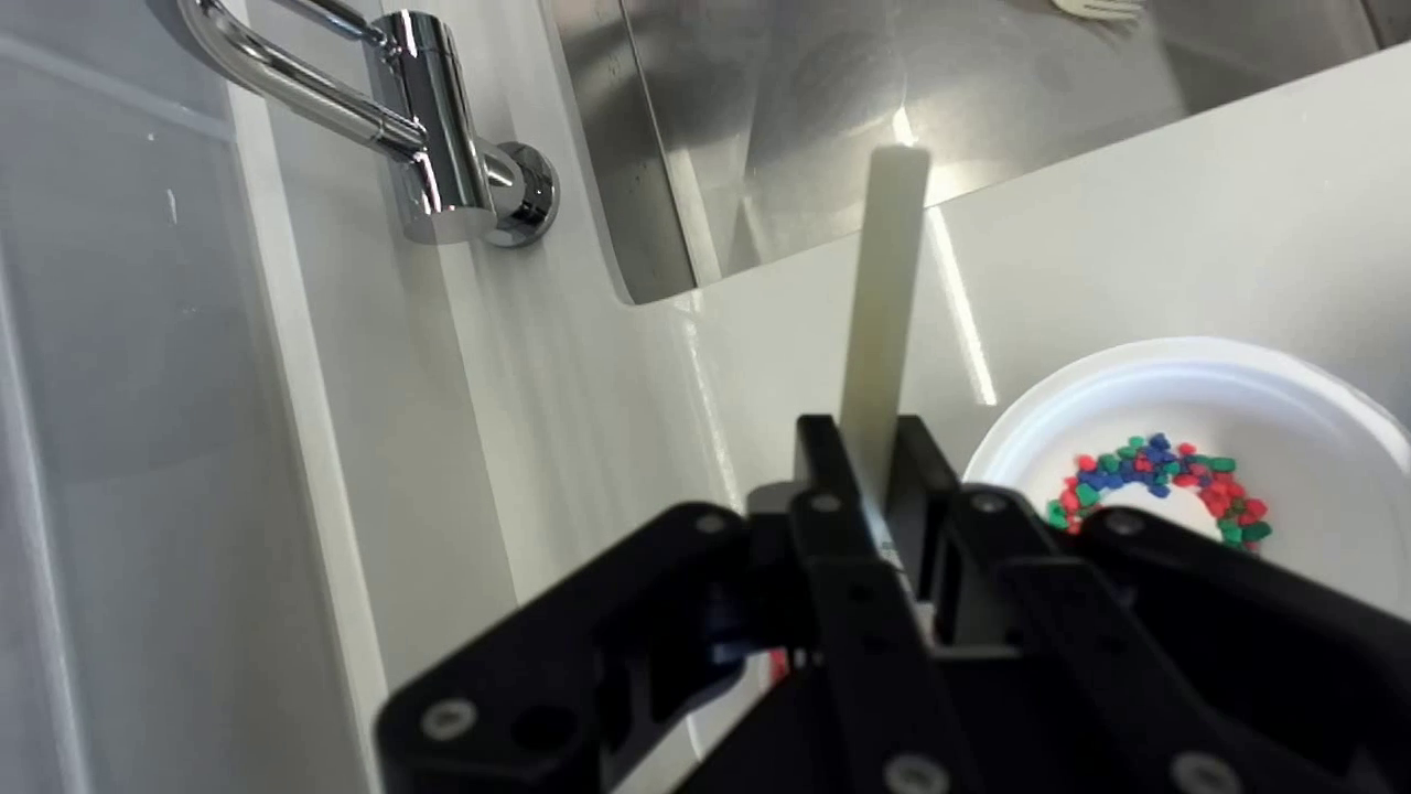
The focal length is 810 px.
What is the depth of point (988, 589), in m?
0.107
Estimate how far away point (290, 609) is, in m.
0.310
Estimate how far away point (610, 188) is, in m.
0.417
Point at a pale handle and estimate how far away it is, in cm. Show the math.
Position in the image: (887, 287)
Endpoints: (848, 318), (910, 326)
Span in pixels = √((910 − 848)² + (326 − 318)²) = 63 px
Actual span ≈ 1.1 cm
Depth = focal length × actual span / span in pixels = 810 × 1.1 / 63 = 14.1 cm
